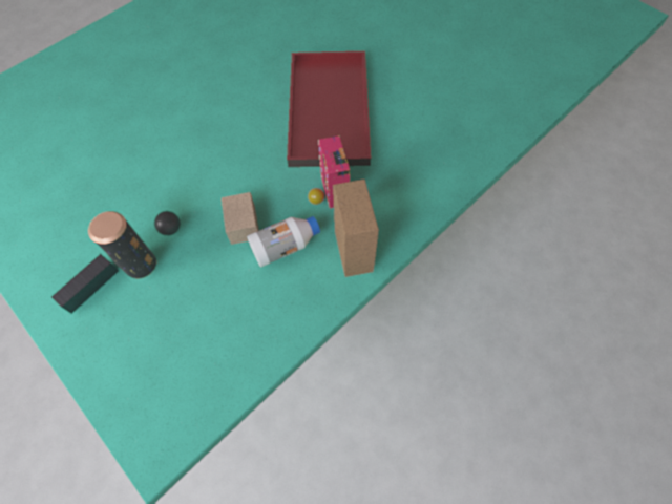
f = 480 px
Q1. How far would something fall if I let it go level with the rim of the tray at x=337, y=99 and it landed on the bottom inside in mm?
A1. 17

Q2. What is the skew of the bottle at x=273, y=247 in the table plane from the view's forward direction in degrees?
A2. 66

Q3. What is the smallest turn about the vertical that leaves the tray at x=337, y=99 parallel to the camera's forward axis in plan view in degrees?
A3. 1

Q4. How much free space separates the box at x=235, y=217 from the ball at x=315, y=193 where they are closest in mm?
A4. 95

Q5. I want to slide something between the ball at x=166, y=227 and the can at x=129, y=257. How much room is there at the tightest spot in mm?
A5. 31

